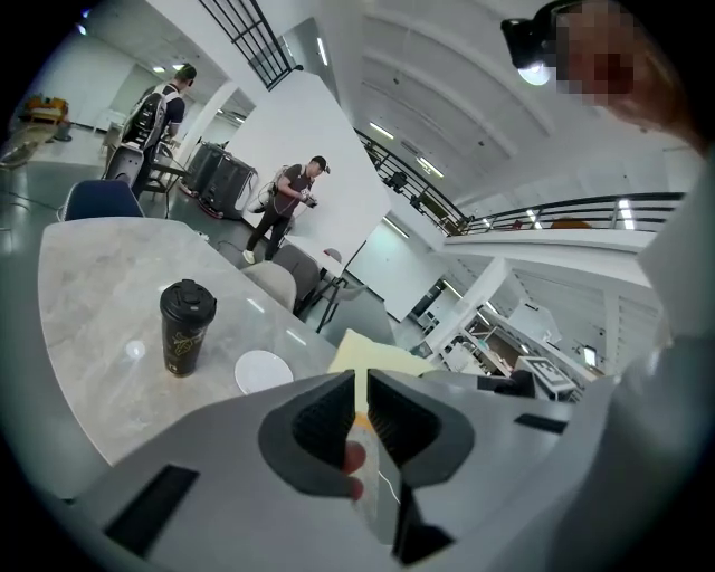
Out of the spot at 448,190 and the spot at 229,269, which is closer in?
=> The spot at 229,269
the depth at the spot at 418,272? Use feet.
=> About 16.6 ft
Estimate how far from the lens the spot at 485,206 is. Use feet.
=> About 12.8 ft
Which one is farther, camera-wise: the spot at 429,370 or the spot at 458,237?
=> The spot at 458,237
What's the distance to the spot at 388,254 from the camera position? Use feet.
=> About 16.1 ft
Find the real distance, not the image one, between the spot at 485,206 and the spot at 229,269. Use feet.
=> About 19.0 ft
